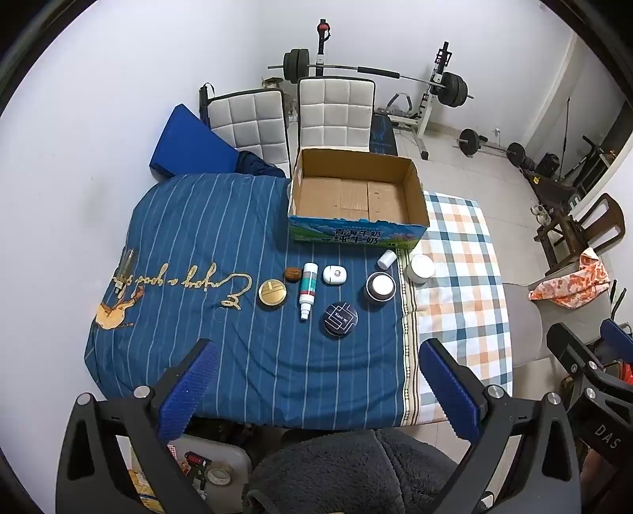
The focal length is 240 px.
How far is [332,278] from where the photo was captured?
0.57 metres

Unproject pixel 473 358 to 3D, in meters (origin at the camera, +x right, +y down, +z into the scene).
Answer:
(0.393, 0.233, 0.492)

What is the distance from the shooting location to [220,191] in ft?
2.24

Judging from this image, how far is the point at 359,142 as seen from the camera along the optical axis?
123.4cm

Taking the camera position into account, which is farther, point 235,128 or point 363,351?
point 235,128

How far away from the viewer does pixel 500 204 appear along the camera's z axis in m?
1.69

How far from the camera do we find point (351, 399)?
17.92 inches

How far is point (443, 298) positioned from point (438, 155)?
6.295 feet

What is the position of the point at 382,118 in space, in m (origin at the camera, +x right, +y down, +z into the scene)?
(0.554, -1.282, 1.771)

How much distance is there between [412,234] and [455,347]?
300 mm

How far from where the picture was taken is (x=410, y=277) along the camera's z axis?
582 millimetres

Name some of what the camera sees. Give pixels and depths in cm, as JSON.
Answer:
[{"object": "brown walnut", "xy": [293, 274], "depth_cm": 57.0}, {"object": "gold round tin", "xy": [272, 294], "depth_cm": 54.2}, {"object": "dark jar", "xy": [380, 286], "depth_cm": 52.8}, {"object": "white small case", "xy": [334, 274], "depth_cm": 57.6}, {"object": "white jar", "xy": [421, 269], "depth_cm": 56.8}, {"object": "white spray bottle", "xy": [307, 290], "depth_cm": 54.9}]

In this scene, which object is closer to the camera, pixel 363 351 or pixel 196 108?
pixel 363 351

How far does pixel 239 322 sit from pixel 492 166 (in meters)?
2.74

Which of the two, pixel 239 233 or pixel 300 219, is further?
pixel 239 233

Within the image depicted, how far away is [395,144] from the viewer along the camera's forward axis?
5.433 ft

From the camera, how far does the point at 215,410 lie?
43.5 centimetres

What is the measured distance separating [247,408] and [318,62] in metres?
2.13
